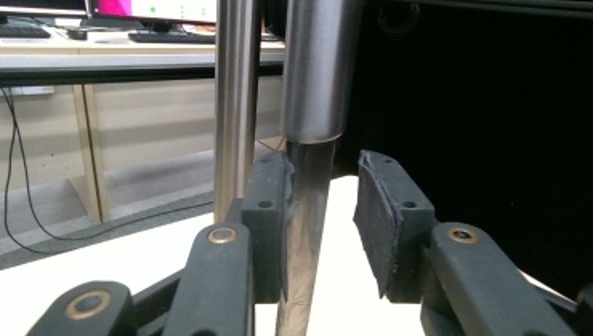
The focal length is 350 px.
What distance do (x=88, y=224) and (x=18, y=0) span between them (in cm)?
91.4

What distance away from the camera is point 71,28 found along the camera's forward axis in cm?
148.0

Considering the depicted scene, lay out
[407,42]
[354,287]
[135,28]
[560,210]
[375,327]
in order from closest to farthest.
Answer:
[375,327] → [354,287] → [560,210] → [407,42] → [135,28]

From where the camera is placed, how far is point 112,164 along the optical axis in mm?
1423

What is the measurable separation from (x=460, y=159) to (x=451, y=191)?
135 mm

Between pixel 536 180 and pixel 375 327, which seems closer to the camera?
pixel 375 327

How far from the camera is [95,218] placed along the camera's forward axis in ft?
4.91

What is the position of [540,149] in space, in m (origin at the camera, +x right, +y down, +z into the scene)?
(0.750, -0.057, 1.071)

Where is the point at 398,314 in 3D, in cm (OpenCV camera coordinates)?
(11.5, 16.6, 39.9)

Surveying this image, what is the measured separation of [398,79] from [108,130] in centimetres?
118.9

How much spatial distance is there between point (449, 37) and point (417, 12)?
15.9 cm

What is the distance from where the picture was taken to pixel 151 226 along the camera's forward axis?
1572mm

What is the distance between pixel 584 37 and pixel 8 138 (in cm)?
173.9

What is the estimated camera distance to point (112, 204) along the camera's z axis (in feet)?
5.34

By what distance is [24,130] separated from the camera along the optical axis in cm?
113.6

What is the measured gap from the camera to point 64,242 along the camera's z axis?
4.453 ft

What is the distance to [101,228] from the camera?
1488 millimetres

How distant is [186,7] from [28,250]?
1.21 meters

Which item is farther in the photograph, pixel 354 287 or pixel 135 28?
pixel 135 28

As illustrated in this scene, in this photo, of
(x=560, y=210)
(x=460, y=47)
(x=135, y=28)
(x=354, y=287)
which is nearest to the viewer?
(x=354, y=287)

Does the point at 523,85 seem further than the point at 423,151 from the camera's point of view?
No

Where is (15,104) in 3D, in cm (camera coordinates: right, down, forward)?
(-90.2, -20.3, 108.6)

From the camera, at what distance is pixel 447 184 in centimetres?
135.1
